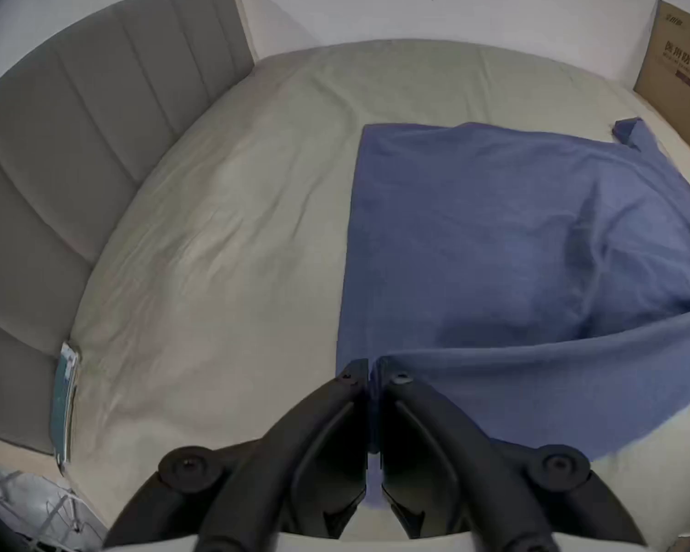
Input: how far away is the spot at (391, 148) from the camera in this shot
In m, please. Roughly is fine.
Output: ~0.28 m.
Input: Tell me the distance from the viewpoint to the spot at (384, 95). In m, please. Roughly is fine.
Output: ~0.36 m.
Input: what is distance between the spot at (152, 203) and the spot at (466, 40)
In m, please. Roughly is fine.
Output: ~0.94 m.
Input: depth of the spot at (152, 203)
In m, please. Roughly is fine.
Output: ~0.33 m.
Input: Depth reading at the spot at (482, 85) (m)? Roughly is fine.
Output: ~0.35 m.
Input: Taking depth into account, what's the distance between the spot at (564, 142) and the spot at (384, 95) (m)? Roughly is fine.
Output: ~0.30 m.
